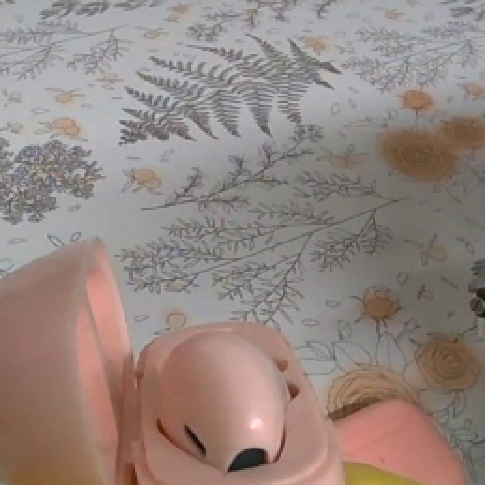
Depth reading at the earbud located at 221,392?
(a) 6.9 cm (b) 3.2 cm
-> (a) 6.9 cm
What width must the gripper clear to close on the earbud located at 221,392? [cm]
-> 1.3 cm
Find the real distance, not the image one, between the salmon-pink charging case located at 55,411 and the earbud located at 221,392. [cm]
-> 1.5 cm
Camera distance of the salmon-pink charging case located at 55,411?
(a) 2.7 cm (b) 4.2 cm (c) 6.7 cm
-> (c) 6.7 cm
